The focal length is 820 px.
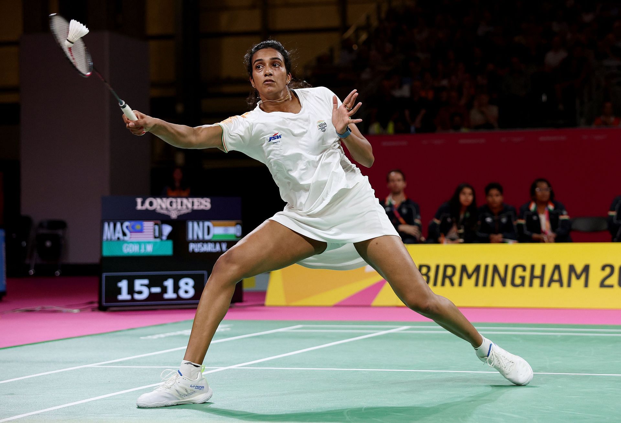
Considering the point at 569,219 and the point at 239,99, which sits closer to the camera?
the point at 569,219

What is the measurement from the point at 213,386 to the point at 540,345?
10.0ft

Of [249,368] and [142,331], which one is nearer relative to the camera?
[249,368]

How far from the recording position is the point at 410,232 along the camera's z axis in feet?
35.6

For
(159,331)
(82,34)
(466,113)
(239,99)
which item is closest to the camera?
(82,34)

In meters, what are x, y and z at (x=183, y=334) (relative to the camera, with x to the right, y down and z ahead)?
(-1.22, 1.18, 7.88)

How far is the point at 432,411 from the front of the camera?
4.15 m

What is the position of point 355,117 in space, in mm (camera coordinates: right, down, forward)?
(868, -1785, 15664)

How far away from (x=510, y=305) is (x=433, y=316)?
19.2 ft

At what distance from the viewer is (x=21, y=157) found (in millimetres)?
17297

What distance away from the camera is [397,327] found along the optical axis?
8.26 metres

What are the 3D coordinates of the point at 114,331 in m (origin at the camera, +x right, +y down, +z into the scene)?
(-1.93, 1.19, 8.08)

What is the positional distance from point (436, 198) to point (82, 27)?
11.0m

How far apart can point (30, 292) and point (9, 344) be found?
6.48m

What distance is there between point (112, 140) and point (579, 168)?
909cm

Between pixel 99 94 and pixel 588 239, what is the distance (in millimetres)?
9878

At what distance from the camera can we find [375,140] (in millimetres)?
14539

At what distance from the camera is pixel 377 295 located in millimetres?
10461

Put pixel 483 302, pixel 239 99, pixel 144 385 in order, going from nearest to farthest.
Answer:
pixel 144 385 → pixel 483 302 → pixel 239 99

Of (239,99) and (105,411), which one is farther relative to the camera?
(239,99)

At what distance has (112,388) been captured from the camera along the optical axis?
4.92 meters

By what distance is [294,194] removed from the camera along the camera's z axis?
4508mm

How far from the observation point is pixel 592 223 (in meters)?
11.8
